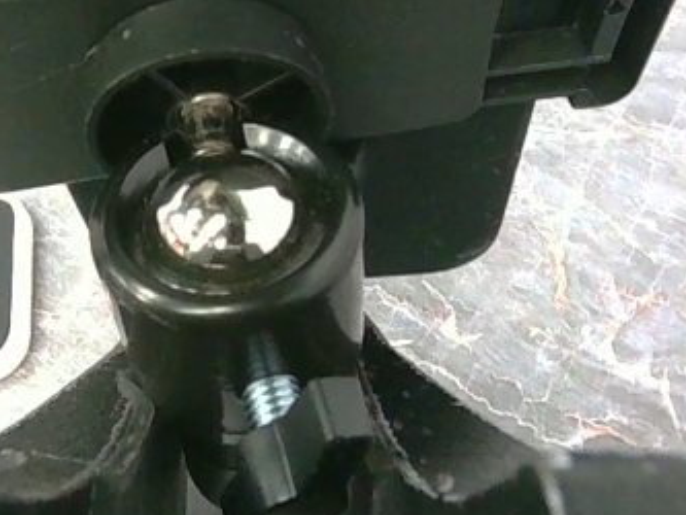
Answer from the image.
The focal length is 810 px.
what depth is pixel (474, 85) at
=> 10.0 cm
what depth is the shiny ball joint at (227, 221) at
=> 8.0 cm
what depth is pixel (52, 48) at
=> 8.1 cm
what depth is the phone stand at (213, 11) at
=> 7.8 cm
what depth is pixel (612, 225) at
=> 28.2 cm
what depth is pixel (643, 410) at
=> 25.0 cm
